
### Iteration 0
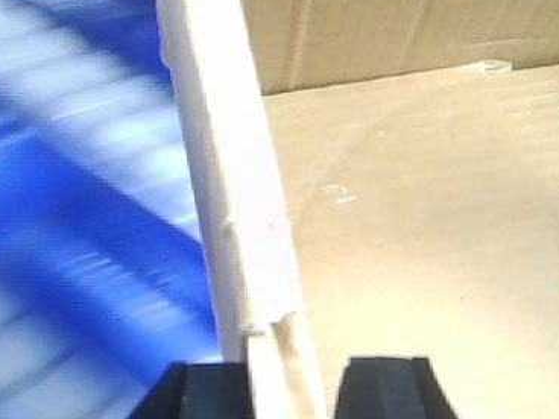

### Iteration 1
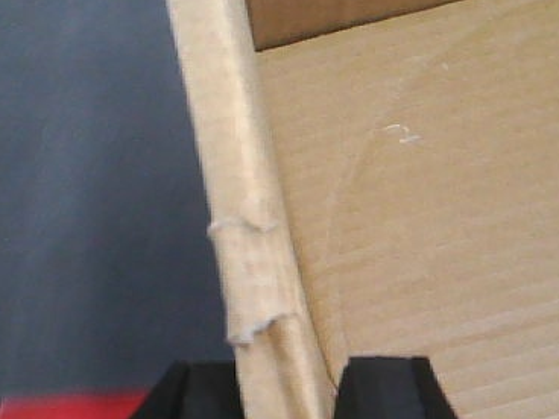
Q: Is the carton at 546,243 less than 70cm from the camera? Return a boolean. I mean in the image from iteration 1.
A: true
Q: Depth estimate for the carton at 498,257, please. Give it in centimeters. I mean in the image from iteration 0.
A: 31.9cm
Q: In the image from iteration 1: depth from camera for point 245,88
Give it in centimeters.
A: 10.7cm
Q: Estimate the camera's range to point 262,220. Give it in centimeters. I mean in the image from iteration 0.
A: 11.5cm
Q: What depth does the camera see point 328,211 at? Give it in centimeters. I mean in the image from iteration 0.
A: 33.0cm
